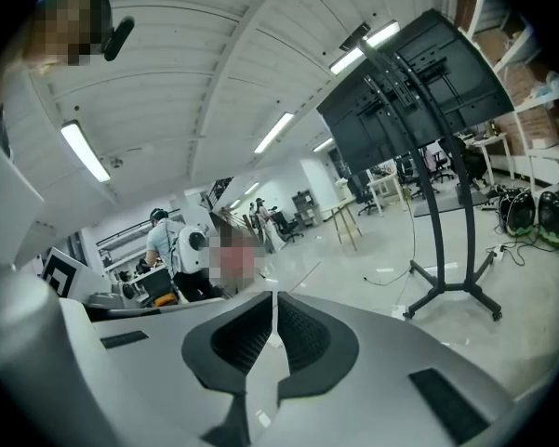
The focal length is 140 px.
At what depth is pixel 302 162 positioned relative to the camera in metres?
4.584

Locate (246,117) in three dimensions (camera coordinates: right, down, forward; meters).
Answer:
(-0.602, -1.997, 2.247)

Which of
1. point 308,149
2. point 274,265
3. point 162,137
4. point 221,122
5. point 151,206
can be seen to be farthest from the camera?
point 308,149

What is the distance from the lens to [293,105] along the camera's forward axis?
240.5 cm

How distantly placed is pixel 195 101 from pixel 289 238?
416.7 cm

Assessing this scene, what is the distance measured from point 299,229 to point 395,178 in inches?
130.16

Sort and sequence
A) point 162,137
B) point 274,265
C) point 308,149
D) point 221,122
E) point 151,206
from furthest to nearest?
1. point 308,149
2. point 151,206
3. point 274,265
4. point 221,122
5. point 162,137

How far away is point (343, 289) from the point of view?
1.282 m

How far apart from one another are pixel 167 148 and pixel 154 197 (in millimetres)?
1370

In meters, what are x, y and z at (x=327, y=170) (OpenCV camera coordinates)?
(1.890, -2.066, 5.167)

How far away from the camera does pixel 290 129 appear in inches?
118.71

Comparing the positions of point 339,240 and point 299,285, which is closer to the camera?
point 299,285

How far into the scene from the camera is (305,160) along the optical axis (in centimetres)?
465.9

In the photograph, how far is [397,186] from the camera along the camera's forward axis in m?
2.234

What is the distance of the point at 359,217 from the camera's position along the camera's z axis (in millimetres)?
3333

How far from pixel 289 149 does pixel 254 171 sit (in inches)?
57.20

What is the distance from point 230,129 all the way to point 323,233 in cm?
320.2

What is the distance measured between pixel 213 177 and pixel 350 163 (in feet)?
11.846

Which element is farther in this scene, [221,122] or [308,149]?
[308,149]

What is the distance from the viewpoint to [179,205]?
297.4cm

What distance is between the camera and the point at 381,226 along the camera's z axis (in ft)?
7.302

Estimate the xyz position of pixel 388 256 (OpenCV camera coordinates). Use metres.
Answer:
(1.259, 0.376, 1.385)

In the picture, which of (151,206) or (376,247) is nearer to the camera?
(376,247)
